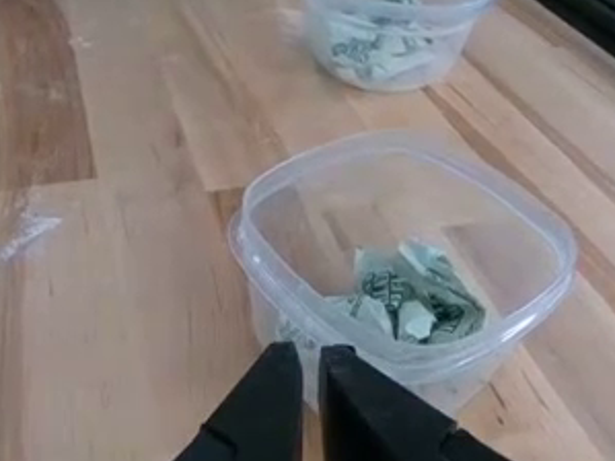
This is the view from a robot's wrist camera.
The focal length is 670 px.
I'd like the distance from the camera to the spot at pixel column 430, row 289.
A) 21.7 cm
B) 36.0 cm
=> A
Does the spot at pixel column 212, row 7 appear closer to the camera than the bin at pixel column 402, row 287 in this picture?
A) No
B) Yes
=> A
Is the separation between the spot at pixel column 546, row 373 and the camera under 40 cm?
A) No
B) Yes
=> B
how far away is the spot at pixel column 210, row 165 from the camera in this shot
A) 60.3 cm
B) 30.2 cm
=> B
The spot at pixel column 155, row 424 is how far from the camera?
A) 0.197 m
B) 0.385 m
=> A
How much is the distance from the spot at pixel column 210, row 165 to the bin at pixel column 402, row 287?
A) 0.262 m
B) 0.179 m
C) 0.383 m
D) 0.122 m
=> D
